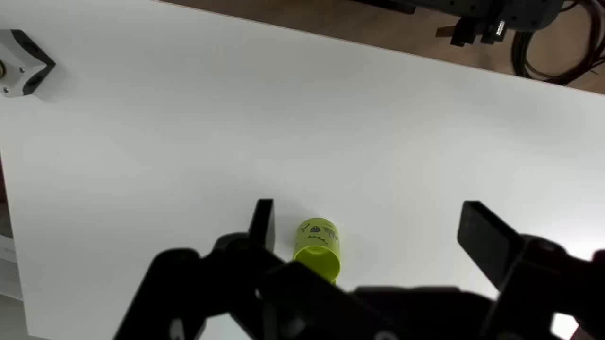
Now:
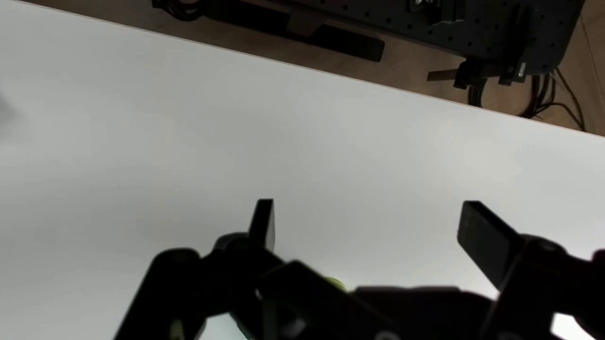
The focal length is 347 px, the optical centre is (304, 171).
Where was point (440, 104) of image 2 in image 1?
[426, 62]
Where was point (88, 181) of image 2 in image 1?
[125, 130]
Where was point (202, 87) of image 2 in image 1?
[208, 51]
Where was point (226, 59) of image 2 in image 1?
[227, 26]
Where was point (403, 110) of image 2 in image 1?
[390, 69]
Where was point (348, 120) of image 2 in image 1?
[337, 79]
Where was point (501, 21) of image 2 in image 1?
out of view
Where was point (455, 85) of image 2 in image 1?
[452, 42]
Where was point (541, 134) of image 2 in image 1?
[534, 92]
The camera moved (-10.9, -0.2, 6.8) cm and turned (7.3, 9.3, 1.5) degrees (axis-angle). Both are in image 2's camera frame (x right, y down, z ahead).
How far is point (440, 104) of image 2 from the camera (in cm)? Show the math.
In image 1: (426, 62)
Lens distortion: small
Without the rotation = (426, 62) rotated by (-7.3, -9.3, -1.5) degrees = (361, 110)
Disparity in x = 361 - 440 = -79 px
Pixels from centre = 361 - 304 = 57 px
Depth = (focal length * move right - pixels from centre * move ahead) / disparity = (347 * (-10.9) - 57 * 6.8) / (-79) = (-3782.3 - 387.6) / (-79) = -4169.9 / (-79) = 52.8 cm
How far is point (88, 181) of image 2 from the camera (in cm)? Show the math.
In image 1: (125, 130)
Lens distortion: small
Without the rotation = (125, 130) rotated by (-7.3, -9.3, -1.5) degrees = (47, 178)
Disparity in x = 47 - 88 = -41 px
Pixels from centre = 47 - 304 = -257 px
Depth = (focal length * move right - pixels from centre * move ahead) / disparity = (347 * (-10.9) - (-257) * 6.8) / (-41) = (-3782.3 - (-1747.6)) / (-41) = -2034.7 / (-41) = 49.6 cm
